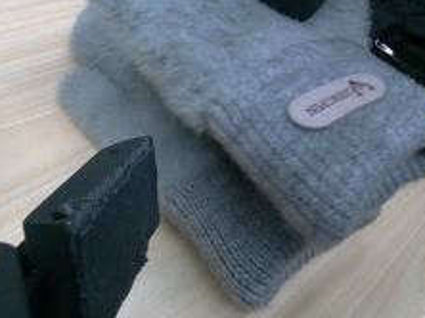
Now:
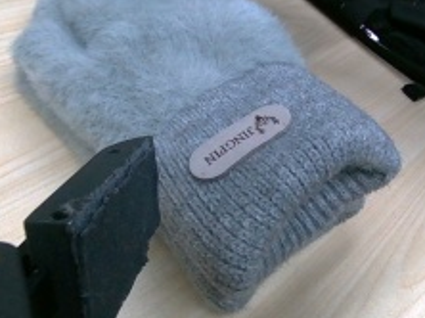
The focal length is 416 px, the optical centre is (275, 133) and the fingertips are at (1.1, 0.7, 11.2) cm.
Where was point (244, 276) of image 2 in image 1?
[269, 275]
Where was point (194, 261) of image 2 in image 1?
[220, 259]
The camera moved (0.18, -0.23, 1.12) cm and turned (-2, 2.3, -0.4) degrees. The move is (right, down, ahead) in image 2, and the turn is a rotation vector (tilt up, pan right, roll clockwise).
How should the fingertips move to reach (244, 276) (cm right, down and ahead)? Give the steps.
Match in image 1: (269, 275)
Lens distortion: small
With the camera's turn undone = (269, 275) rotated by (2, -2.3, 0.4) degrees = (252, 259)
Parallax in y = 259 - 276 = -17 px
Pixels from centre = 259 - 133 = 126 px
Depth = (focal length × move down - pixels from centre × move ahead) / parallax = (416 × (-0.23) - 126 × 1.12) / (-17) = (-95.68 - 141.12) / (-17) = -236.8 / (-17) = 13.9 cm
Right of the camera = (x - centre x) × depth / focal length = (244 - 275) × 13.9 / 416 = -1.0 cm
Down from the camera = (y - centre y) × depth / focal length = (276 - 133) × 13.9 / 416 = 4.8 cm
From the fingertips = (right, down, depth) - fingertips = (-1.0, 4.8, 13.9) - (1.1, 0.7, 11.2) = (-2.1, 4.1, 2.7) cm
Would the fingertips close on that exact spot? no
